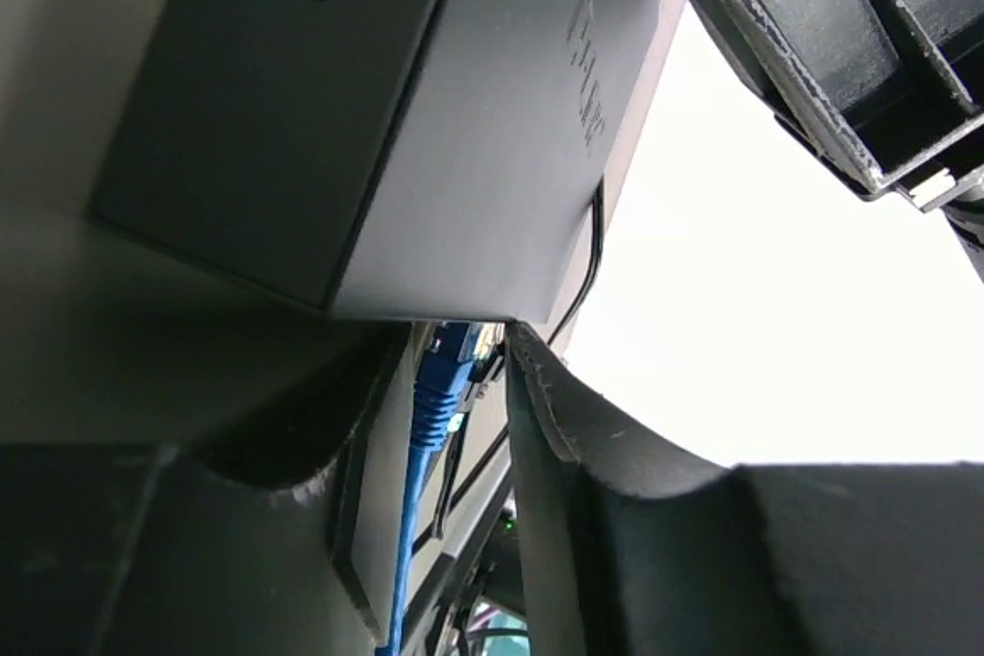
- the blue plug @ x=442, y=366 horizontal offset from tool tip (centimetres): left 0.3
